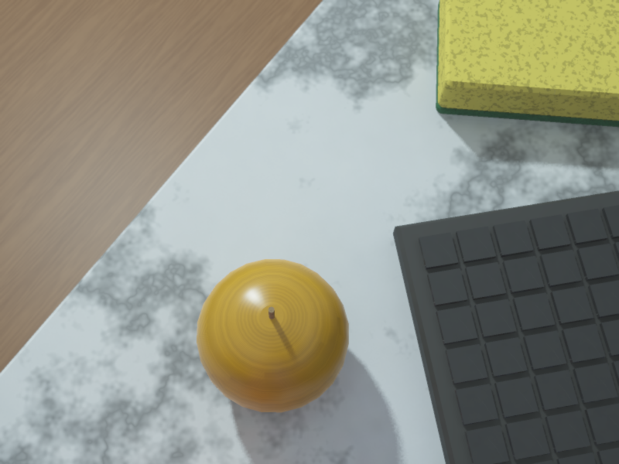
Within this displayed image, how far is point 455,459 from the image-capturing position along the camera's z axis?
14.84 inches

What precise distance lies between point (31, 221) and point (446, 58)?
940mm

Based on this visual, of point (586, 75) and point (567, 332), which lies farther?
point (586, 75)

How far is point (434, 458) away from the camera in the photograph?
15.38 inches

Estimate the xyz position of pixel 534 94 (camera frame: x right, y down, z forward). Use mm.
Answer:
(115, -70, 430)

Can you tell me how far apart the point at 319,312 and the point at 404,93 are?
16.0cm

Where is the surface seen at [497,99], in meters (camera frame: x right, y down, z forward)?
(0.098, -0.069, 0.437)

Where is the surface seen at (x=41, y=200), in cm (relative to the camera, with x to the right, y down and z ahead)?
(-40.0, -4.7, 125.0)

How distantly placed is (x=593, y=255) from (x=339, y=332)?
0.456 feet

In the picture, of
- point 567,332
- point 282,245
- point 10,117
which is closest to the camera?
point 567,332

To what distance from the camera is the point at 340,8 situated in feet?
1.573

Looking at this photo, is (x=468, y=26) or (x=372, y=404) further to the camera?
(x=468, y=26)

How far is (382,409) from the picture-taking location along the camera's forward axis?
0.398 meters

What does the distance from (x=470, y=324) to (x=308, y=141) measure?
13.1 centimetres

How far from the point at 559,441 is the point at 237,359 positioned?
0.497 ft

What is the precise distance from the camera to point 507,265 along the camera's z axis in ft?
1.337

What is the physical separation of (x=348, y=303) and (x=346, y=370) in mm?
34

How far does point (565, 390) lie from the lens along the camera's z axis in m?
0.386

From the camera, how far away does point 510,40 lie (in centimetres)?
43.7

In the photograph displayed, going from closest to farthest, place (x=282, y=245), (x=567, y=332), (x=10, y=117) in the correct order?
1. (x=567, y=332)
2. (x=282, y=245)
3. (x=10, y=117)

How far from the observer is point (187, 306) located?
0.414m

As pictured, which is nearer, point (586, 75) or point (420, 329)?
point (420, 329)

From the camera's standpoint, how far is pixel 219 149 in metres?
0.446
